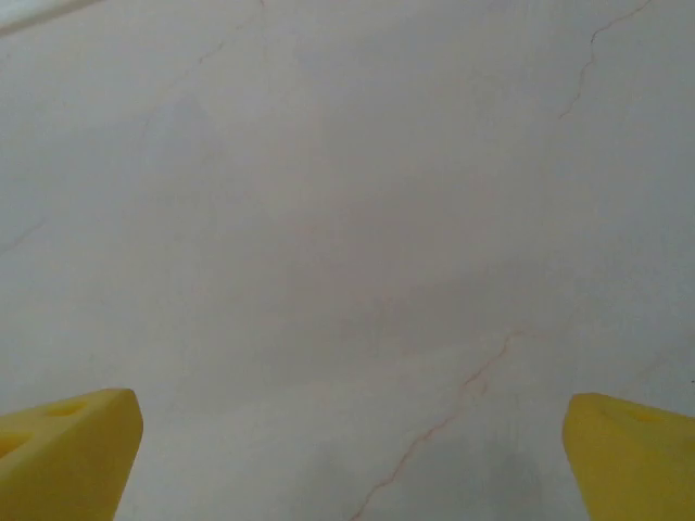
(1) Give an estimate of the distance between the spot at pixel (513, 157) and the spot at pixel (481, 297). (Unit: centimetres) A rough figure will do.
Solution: Around 8 centimetres.
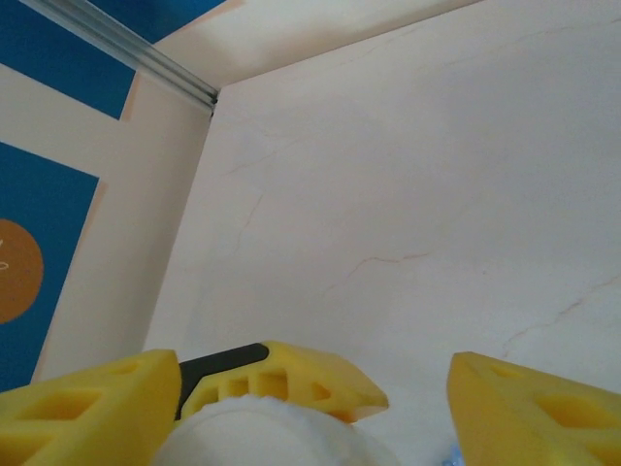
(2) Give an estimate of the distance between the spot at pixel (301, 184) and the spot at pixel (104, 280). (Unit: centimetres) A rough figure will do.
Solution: Around 41 centimetres.
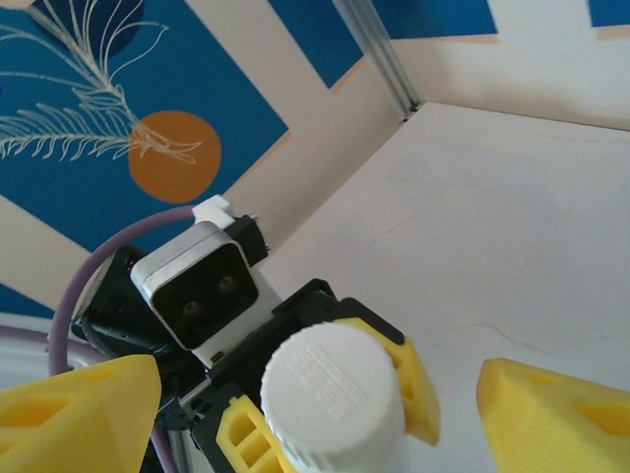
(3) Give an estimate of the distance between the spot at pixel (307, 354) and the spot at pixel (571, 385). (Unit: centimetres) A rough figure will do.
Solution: Around 7 centimetres.
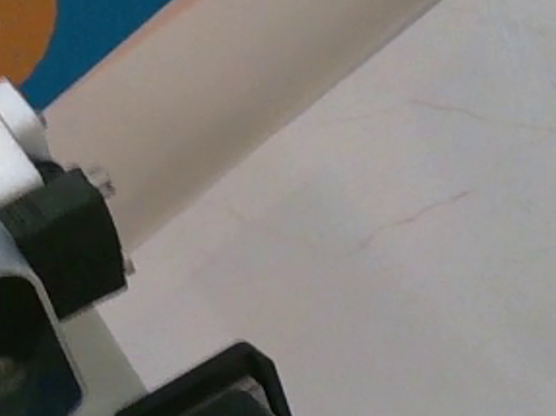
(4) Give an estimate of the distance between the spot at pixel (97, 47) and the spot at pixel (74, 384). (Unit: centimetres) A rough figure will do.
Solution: Around 59 centimetres.
